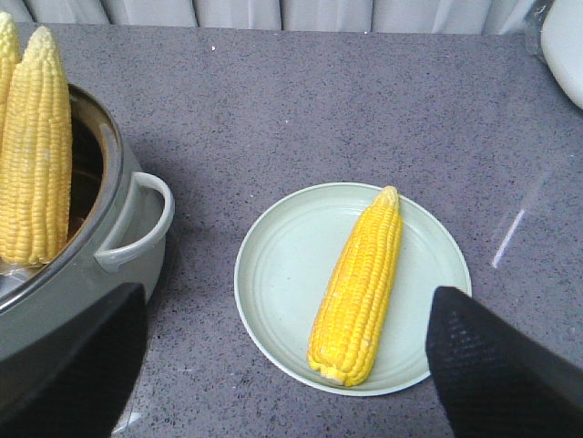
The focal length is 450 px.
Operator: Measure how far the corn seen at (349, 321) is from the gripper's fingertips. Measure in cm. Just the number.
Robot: 22
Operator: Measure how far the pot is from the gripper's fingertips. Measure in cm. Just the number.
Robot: 22
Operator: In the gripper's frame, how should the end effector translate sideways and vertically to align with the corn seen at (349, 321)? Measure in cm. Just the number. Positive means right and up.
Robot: (4, -13)
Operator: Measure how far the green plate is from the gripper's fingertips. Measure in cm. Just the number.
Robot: 30
